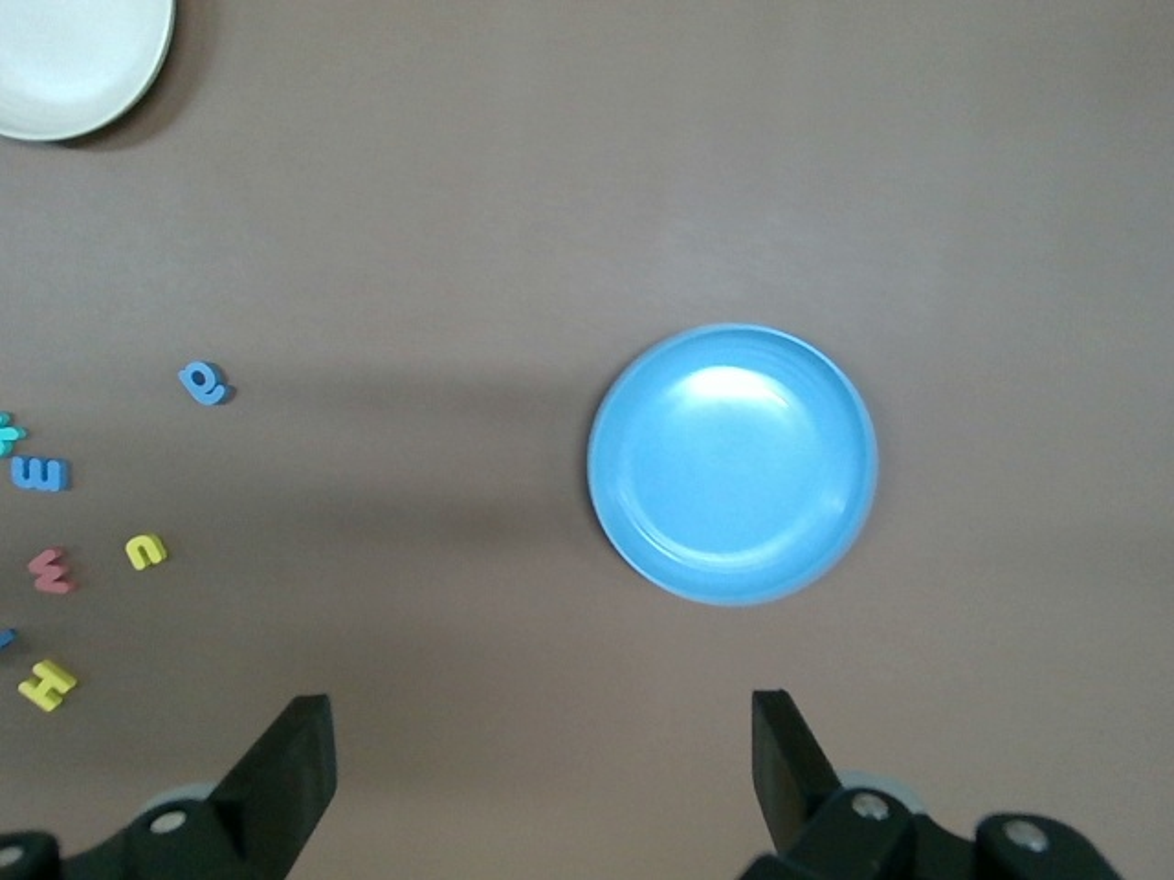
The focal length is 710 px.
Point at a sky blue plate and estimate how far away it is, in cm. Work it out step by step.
Position in the image: (730, 453)
Opposite edges: (587, 464), (875, 464)
Size in the image = 875 - 587 = 288 px
Real size ~ 19.9 cm
Depth = focal length * real size / size in the image = 710 * 19.9 / 288 = 49.1 cm
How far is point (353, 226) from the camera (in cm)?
50.0
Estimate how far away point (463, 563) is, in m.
0.53
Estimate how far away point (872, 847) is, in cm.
9.5
